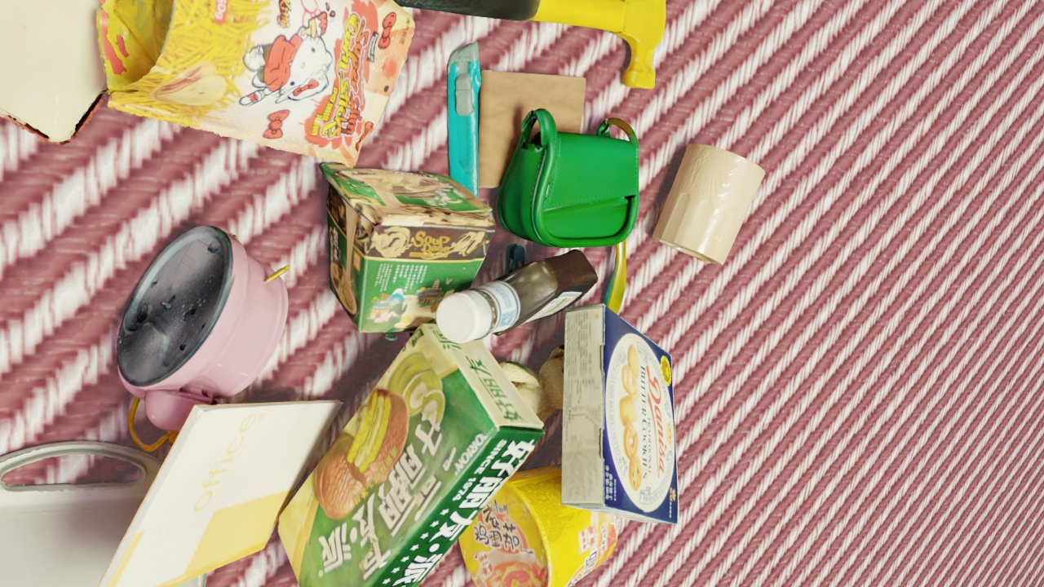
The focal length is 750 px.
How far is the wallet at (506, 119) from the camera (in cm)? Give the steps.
Edge pixels: (495, 70), (495, 188)
Real size across the line of sight ≈ 10.6 cm
Size in pixels = 188 - 70 = 118 px
Distance = focal length * real size / size in pixels = 750 * 10.6 / 118 = 67.4 cm
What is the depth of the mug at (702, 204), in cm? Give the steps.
Edge pixels: (729, 150), (686, 254)
Real size across the line of sight ≈ 11.9 cm
Size in pixels = sqrt((729 - 686)^2 + (254 - 150)^2) = 113 px
Distance = focal length * real size / size in pixels = 750 * 11.9 / 113 = 79.0 cm
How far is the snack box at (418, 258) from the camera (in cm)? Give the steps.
Edge pixels: (327, 231), (494, 231)
Real size across the line of sight ≈ 13.2 cm
Size in pixels = 494 - 327 = 167 px
Distance = focal length * real size / size in pixels = 750 * 13.2 / 167 = 59.3 cm
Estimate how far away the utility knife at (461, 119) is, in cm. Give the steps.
Edge pixels: (473, 42), (473, 195)
Real size across the line of sight ≈ 13.0 cm
Size in pixels = 195 - 42 = 153 px
Distance = focal length * real size / size in pixels = 750 * 13.0 / 153 = 63.7 cm
